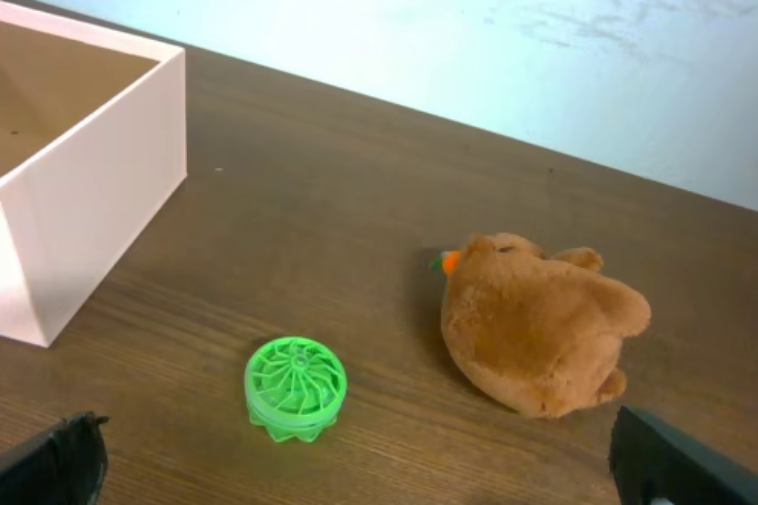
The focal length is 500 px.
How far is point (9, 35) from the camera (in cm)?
35.4
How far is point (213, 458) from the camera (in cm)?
23.8
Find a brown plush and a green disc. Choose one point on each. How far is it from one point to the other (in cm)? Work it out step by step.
Brown plush: at (542, 328), depth ≈ 24.9 cm
Green disc: at (296, 387), depth ≈ 24.7 cm
Offset in the image plane ≈ 12.7 cm
Depth offset = 24.9 - 24.7 = 0.2 cm
Total distance = √(offset in the image plane² + depth offset²) = √(12.7² + 0.2²) = 12.7 cm
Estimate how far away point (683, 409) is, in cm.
32.2
